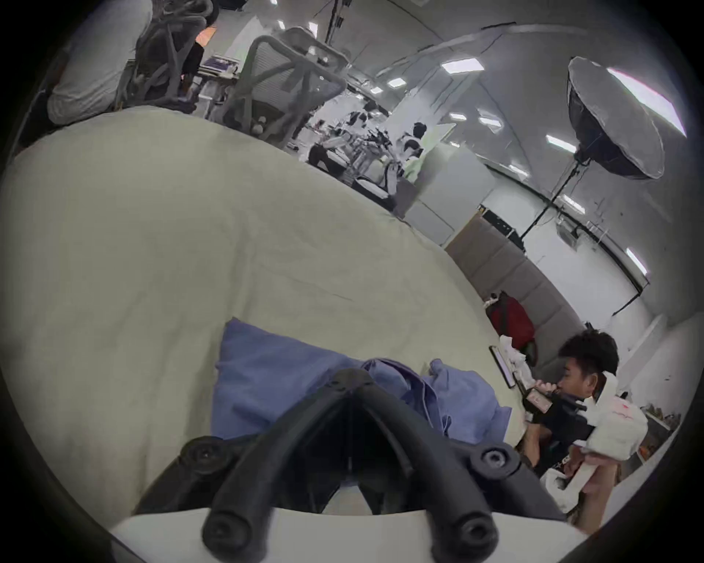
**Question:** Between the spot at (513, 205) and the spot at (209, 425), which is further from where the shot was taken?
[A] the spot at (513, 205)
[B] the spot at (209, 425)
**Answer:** A

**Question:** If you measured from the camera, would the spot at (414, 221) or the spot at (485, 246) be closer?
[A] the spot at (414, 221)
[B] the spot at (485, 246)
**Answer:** B

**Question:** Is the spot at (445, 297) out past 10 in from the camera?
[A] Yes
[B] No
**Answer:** A

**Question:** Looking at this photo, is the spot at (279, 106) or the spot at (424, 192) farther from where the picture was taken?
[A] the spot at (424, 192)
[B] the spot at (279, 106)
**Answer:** A

